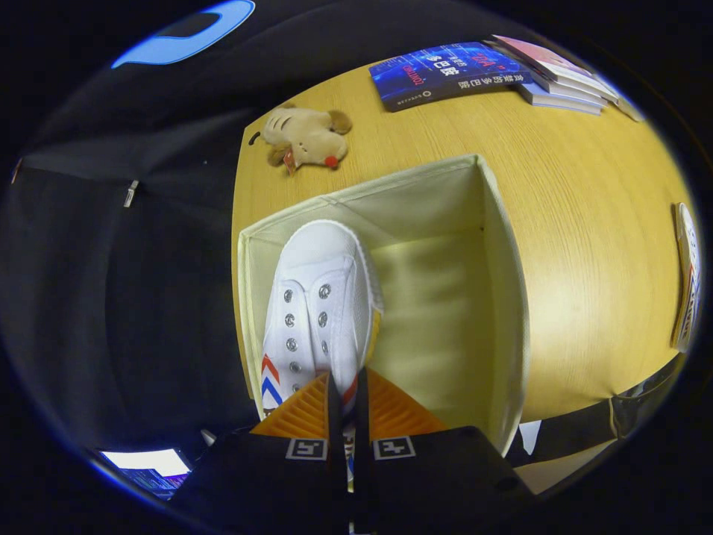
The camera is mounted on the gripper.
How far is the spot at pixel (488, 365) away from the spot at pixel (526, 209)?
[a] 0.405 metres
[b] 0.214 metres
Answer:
[b] 0.214 metres
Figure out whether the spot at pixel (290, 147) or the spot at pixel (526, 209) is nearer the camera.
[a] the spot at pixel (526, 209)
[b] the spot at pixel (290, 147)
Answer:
[a] the spot at pixel (526, 209)
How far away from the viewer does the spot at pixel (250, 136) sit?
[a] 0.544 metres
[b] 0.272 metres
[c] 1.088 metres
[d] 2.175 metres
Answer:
[a] 0.544 metres
